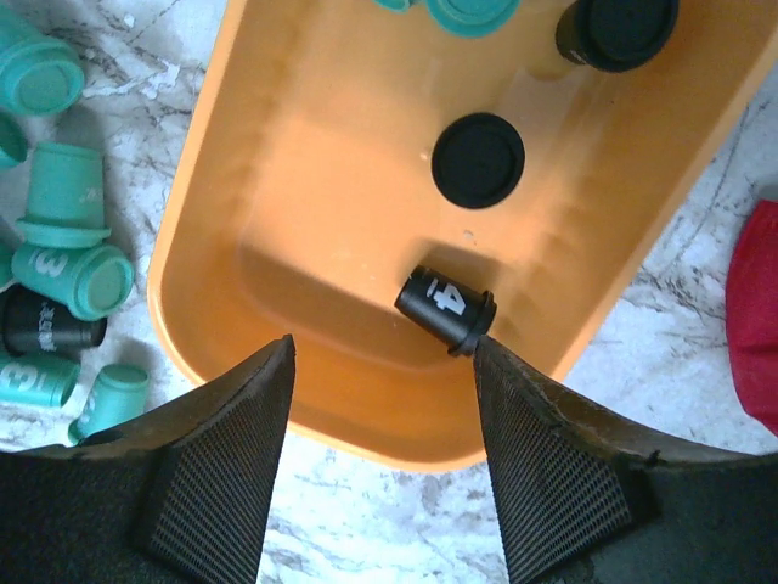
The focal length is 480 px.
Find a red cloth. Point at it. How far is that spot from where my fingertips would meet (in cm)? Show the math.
Where the fingertips would meet: pixel (373, 352), depth ~ 14.9 cm
Red cloth: pixel (751, 280), depth ~ 23.1 cm
Ahead = object depth - fingertip depth = 23.1 - 14.9 = 8.2 cm
Right of the fingertips ~ 18.2 cm
Down from the fingertips ~ -2.5 cm
Total distance = sqrt(ahead**2 + right**2 + down**2) = sqrt(8.2**2 + 18.2**2 + (-2.5)**2) = 20.1 cm
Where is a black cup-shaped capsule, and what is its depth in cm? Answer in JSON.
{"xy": [455, 313], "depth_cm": 21.7}
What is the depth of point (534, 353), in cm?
21.0
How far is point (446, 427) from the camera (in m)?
0.222
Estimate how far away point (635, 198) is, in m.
0.183
